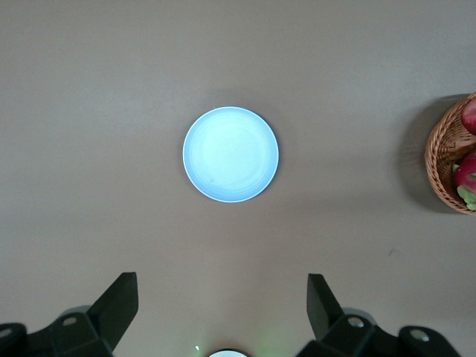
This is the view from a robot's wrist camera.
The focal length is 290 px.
Is the light blue round plastic plate small enough across to fit a 6 in opening? -> No
What's the depth of the light blue round plastic plate in this frame? -> 24.0 in
